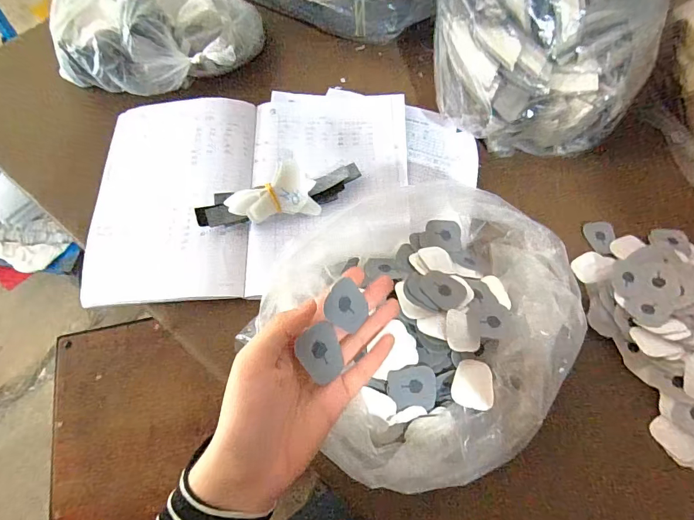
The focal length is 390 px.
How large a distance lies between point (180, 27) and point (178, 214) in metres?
0.245

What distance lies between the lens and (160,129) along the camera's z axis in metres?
0.454

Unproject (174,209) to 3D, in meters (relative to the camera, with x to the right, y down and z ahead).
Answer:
(-0.184, -0.054, 0.416)

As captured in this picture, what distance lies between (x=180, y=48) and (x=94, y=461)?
551 millimetres

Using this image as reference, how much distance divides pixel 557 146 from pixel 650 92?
0.129 m

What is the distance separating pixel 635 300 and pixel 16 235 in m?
1.239

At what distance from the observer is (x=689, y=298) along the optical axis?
14.78 inches

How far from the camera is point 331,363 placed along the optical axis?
0.268 metres

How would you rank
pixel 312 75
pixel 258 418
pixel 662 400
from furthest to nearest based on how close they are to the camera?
pixel 312 75, pixel 662 400, pixel 258 418

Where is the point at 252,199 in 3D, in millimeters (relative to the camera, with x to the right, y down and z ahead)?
(-96, -61, 393)

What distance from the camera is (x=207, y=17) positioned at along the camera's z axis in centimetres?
47.5

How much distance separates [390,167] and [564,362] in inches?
10.46

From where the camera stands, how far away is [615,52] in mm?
361

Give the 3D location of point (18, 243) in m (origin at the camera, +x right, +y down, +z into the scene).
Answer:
(-0.820, -0.040, 0.970)

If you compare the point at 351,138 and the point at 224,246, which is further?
the point at 351,138

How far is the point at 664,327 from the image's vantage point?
36.4cm

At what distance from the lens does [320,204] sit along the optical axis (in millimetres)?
425

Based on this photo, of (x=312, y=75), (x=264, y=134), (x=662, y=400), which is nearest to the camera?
(x=662, y=400)

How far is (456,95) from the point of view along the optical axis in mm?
419

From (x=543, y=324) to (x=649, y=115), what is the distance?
341mm

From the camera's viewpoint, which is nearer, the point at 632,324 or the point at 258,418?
the point at 258,418

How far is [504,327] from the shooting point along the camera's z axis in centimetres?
32.4

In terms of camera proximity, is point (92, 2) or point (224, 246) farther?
point (92, 2)
